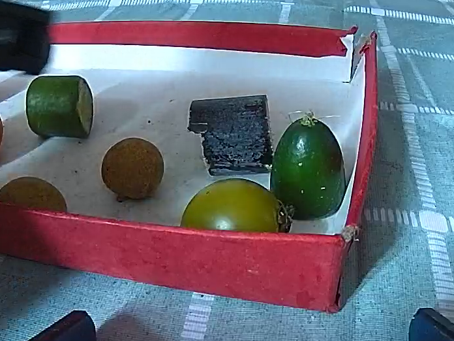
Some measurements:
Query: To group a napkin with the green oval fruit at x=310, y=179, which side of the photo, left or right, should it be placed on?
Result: Right.
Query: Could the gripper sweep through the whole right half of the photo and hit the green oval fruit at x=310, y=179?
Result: Yes.
